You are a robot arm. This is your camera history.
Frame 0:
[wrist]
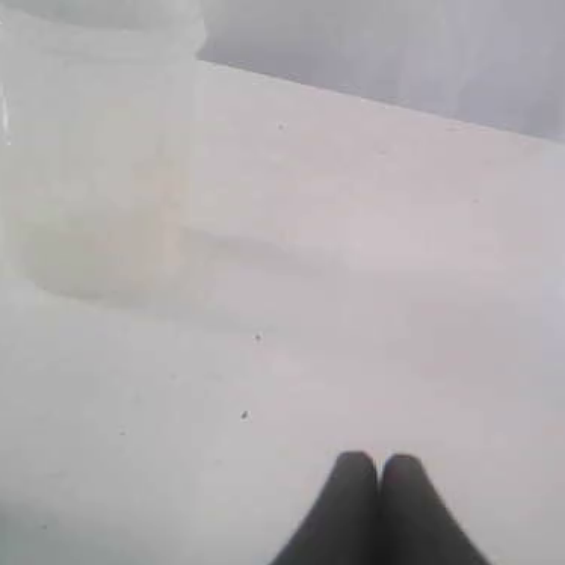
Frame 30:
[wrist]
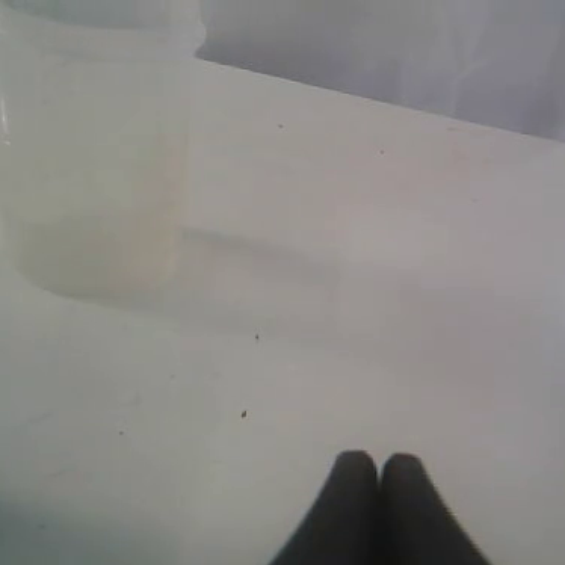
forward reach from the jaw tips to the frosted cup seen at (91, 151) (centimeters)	23.7
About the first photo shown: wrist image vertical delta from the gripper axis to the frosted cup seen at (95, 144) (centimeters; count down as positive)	-3.6
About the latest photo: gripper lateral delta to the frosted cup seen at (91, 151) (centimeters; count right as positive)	-12.2
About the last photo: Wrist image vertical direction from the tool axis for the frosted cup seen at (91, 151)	up
